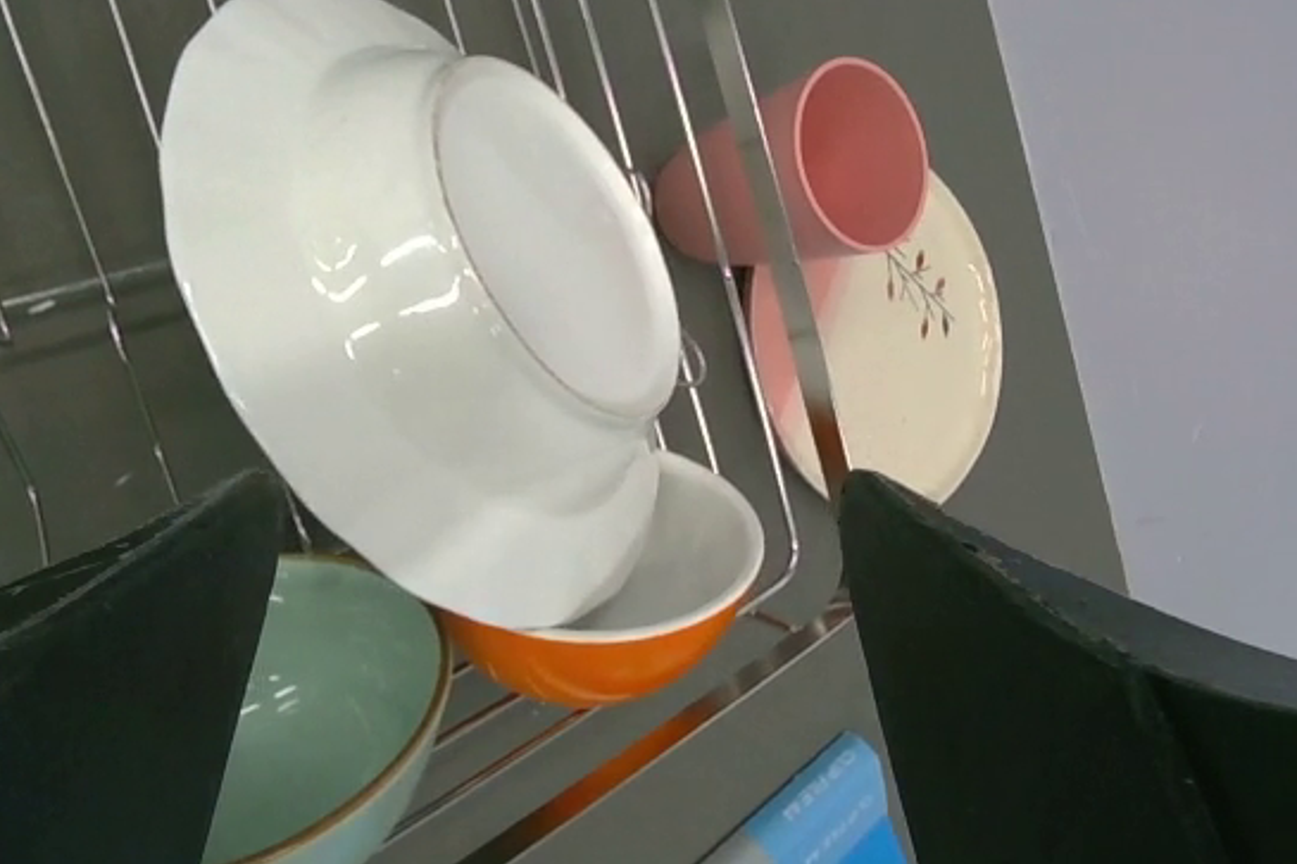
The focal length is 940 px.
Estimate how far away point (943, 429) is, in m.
0.544
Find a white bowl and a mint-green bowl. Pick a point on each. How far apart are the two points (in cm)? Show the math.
White bowl: at (422, 274), depth: about 22.7 cm
Mint-green bowl: at (348, 693), depth: about 25.4 cm
Difference in the image plane: about 11.5 cm
Depth difference = 25.4 - 22.7 = 2.7 cm
Distance = sqrt(difference in the image plane^2 + depth difference^2) = sqrt(11.5^2 + 2.7^2) = 11.8 cm
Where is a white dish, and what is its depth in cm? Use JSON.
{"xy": [907, 317], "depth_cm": 53.6}
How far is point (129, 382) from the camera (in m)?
0.311
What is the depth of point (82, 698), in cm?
8.9
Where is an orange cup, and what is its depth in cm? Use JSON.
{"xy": [655, 631], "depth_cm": 26.0}
